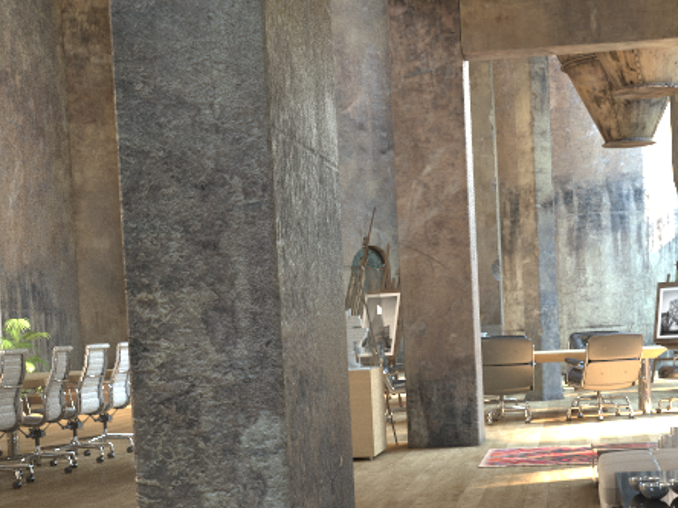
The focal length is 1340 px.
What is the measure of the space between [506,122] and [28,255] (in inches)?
353

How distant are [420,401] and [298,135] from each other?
741 cm

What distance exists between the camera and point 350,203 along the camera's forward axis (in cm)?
2565

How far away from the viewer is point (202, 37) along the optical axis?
3.85 m

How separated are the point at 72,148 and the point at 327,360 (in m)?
22.7

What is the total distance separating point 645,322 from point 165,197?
21.6 metres

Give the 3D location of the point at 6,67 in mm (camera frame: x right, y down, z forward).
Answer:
(-5671, -3148, 23772)

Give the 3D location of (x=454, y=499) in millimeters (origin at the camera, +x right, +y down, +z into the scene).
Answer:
(689, 1471, 7913)

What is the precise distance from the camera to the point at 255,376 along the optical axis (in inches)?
149

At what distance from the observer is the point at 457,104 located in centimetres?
1146

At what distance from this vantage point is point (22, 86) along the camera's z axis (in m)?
24.4

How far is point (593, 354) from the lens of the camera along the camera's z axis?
13.2 meters

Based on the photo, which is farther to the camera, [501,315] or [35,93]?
[35,93]

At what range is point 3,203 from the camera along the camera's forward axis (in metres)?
23.2

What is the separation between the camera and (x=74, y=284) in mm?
26085

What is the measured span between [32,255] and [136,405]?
68.7 ft

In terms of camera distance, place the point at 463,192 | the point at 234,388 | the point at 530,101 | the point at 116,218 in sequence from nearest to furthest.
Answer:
the point at 234,388 < the point at 463,192 < the point at 530,101 < the point at 116,218

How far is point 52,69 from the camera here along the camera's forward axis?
25.9 m

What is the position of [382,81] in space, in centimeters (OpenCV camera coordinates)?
(86, -329, 2627)

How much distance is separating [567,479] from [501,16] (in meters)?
4.47

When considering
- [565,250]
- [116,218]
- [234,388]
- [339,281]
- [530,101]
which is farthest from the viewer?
[116,218]

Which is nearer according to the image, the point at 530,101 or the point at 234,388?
the point at 234,388

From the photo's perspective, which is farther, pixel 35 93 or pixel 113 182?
pixel 113 182
